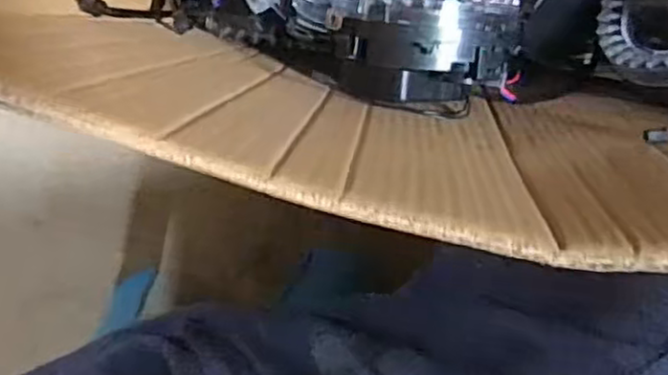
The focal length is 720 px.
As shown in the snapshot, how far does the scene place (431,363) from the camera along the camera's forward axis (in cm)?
33.0

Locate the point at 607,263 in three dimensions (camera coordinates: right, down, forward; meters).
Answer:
(0.091, 0.025, 0.235)

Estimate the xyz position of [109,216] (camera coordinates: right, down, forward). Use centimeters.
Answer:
(-25.3, 3.1, 84.8)

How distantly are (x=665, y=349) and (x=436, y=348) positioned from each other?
98 millimetres

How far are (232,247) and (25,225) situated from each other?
246 mm

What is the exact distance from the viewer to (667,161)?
0.328m

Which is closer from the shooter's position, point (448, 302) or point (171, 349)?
point (448, 302)

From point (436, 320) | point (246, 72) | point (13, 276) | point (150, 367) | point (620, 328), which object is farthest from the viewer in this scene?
point (13, 276)

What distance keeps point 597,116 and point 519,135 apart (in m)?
0.072

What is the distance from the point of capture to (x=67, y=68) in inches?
13.68

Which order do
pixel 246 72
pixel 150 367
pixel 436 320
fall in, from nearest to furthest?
1. pixel 436 320
2. pixel 150 367
3. pixel 246 72

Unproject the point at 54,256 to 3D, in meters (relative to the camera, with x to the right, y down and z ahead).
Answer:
(-0.312, 0.075, 0.845)

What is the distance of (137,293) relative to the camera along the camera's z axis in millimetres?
792

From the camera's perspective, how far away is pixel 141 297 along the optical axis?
0.790 metres

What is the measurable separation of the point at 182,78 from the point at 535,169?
0.190 m

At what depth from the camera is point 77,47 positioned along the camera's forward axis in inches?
14.12

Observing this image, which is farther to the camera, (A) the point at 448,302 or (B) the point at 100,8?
(B) the point at 100,8

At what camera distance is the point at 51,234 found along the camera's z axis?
84.2cm

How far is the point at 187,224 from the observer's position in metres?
0.780

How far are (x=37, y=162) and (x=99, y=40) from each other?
1.647 feet

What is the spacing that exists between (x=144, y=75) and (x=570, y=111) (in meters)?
0.254

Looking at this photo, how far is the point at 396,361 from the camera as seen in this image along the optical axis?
337mm

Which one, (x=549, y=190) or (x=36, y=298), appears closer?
(x=549, y=190)
